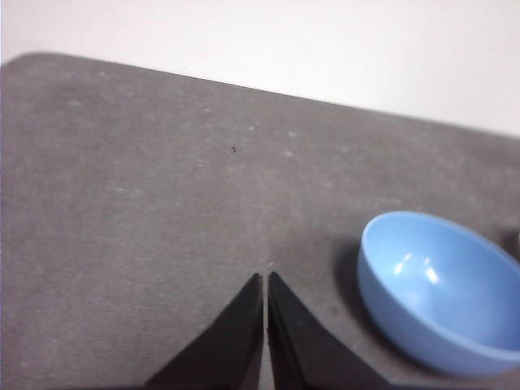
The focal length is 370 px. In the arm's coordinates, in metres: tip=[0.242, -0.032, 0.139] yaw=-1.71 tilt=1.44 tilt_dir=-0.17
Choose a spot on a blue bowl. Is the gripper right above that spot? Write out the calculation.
Blue bowl: pixel (443, 291)
Going straight down, the gripper lands: below the picture
Offset right in the picture ≈ 0.174 m
Offset up in the picture ≈ 0.142 m
Picture right, in the arm's axes = (cos(yaw), sin(yaw)) = (cos(-1.71), sin(-1.71)) = (-0.139, -0.990)
Picture up, in the arm's axes = (-sin(yaw), cos(yaw)) = (0.990, -0.139)
Move = offset right × picture right + offset up × picture up = 0.174 × (-0.139, -0.990) + 0.142 × (0.990, -0.139) = (0.116, -0.192) m
New position = tip + move = (0.242, -0.032) + (0.116, -0.192) = (0.358, -0.224) m
Distance to move = √(0.116² + (-0.192)²) = 0.224 m
Lined up (within 0.02 m)? 0.224 ≥ 0.02, so no
